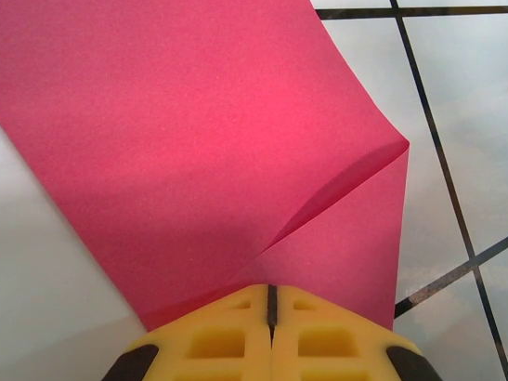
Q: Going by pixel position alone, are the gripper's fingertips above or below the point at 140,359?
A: Above.
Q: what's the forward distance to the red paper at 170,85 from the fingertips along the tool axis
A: 2.6 centimetres.
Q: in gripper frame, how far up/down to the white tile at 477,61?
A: Up 4.4 centimetres.
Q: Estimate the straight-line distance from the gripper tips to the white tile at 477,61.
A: 14.1 centimetres.
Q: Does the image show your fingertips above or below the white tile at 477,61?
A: Below.
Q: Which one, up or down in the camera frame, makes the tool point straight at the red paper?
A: Up.
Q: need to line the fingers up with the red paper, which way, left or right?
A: Left.
